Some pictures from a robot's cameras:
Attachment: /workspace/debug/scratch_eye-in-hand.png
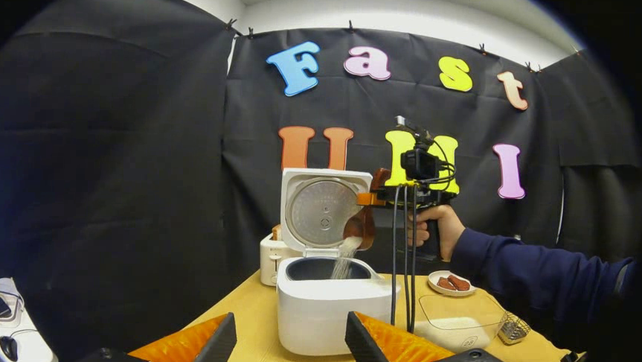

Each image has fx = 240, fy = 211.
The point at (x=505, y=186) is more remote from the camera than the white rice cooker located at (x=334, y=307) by 561 millimetres.
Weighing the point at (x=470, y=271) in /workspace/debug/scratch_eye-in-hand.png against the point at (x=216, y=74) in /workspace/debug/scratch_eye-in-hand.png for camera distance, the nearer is the point at (x=470, y=271) in /workspace/debug/scratch_eye-in-hand.png.
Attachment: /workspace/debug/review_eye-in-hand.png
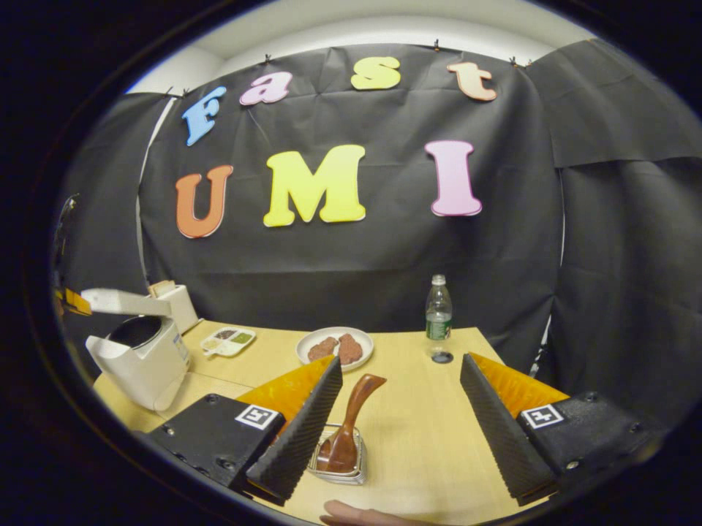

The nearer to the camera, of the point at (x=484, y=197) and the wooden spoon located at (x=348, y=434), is the wooden spoon located at (x=348, y=434).
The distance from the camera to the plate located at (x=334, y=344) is 566 millimetres.
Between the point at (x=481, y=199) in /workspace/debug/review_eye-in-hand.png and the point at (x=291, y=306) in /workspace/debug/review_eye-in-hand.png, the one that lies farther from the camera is the point at (x=291, y=306) in /workspace/debug/review_eye-in-hand.png.
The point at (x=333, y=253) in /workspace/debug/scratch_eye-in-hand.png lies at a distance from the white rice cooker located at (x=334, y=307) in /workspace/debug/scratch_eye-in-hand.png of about 274 millimetres.
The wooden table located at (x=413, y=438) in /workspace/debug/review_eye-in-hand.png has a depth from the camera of 261 millimetres.
